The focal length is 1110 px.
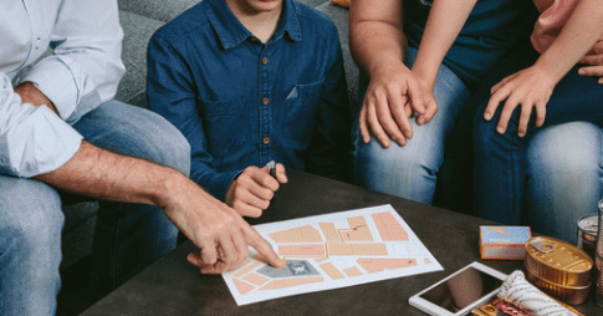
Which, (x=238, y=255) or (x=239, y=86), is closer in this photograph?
(x=238, y=255)

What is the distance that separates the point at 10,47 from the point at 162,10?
75 cm

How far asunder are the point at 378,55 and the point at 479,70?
203mm

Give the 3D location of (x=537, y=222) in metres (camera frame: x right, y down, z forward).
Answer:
(0.39, 0.10, 1.83)

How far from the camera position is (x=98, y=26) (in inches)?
73.0

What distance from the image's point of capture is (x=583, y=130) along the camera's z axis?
70.9 inches

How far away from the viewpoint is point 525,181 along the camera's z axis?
1.82 metres

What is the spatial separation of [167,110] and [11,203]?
0.38 m

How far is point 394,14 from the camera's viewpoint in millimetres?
1993

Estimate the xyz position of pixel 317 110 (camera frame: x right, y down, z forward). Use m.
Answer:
(0.03, -0.08, 1.93)

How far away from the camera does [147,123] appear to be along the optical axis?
6.01 ft

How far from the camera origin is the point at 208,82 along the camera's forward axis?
72.6 inches

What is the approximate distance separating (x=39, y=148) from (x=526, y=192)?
2.58ft

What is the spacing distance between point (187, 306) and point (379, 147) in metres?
0.56

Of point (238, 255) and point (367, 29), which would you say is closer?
point (238, 255)

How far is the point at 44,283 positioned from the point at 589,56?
0.92 m

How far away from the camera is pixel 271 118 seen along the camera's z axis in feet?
6.21

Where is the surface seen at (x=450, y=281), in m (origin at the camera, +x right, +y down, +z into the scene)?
(0.18, 0.15, 1.38)

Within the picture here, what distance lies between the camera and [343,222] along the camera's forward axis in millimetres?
1527

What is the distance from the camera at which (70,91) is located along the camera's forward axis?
1.77 meters
